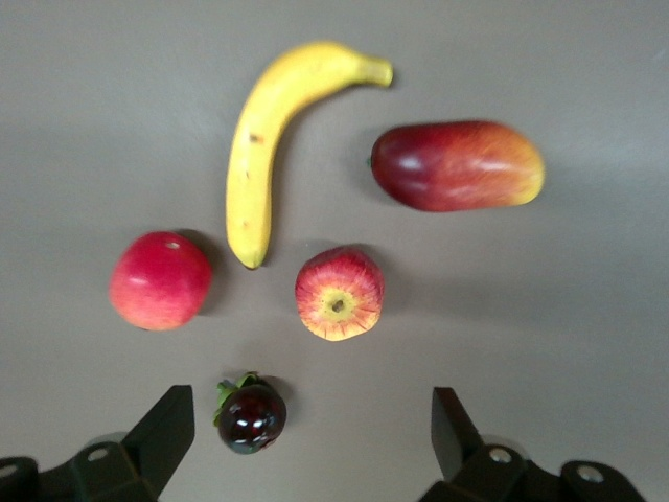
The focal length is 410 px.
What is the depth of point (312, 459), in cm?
40.3
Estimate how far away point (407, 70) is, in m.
0.31
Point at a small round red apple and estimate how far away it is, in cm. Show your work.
Position in the image: (161, 276)
Endpoints: (138, 327), (183, 236)
Size in the image = √((183 − 138)² + (327 − 236)²) = 102 px
True size ≈ 7.9 cm
Distance from the camera = focal length × true size / size in the image = 410 × 7.9 / 102 = 31.8 cm
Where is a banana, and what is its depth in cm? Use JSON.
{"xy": [315, 70], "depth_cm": 28.5}
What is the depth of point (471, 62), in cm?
30.1
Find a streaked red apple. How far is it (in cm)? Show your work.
Position in the image: (340, 284)
Endpoints: (297, 307), (383, 279)
Size in the image = √((383 − 297)² + (307 − 279)²) = 90 px
True size ≈ 6.7 cm
Distance from the camera = focal length × true size / size in the image = 410 × 6.7 / 90 = 30.5 cm
